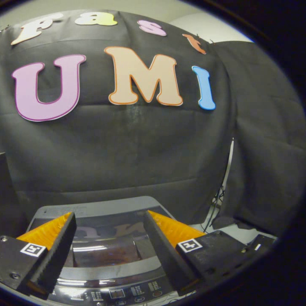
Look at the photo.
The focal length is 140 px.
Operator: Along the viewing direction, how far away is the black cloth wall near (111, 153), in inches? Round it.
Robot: Seen from the camera, the black cloth wall near (111, 153) lies at a depth of 19 inches.
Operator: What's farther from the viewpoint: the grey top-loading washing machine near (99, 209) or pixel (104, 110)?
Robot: In terms of distance to the camera, between the grey top-loading washing machine near (99, 209) and pixel (104, 110) the larger belongs to pixel (104, 110).
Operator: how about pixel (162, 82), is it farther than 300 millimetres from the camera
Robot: Yes.
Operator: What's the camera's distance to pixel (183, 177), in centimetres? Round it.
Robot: Along the camera's viewing axis, pixel (183, 177) is 66 centimetres out.
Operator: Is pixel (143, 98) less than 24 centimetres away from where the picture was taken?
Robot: No.
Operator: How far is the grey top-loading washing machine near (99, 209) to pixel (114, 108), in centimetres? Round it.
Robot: The segment joining the grey top-loading washing machine near (99, 209) and pixel (114, 108) has a length of 38 centimetres.
